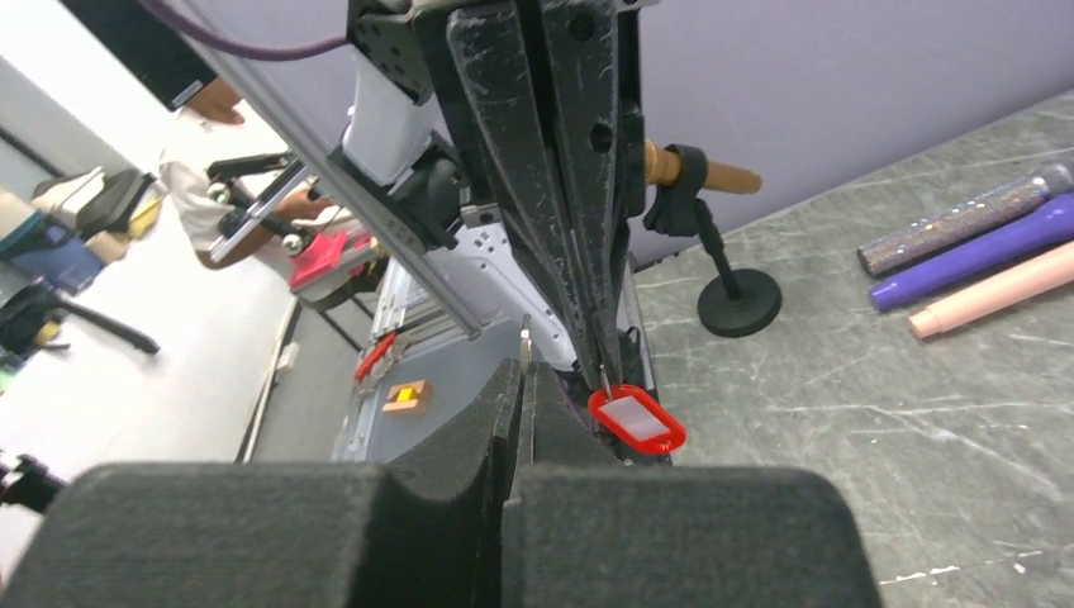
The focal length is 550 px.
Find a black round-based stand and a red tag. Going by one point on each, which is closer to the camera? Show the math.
Black round-based stand: at (736, 317), depth ≈ 71.3 cm
Red tag: at (632, 414), depth ≈ 19.2 cm
Compare the depths: 19.2 < 71.3
Answer: red tag
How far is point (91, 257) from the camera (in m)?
2.401
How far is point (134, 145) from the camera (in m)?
2.773
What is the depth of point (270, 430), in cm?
260.6
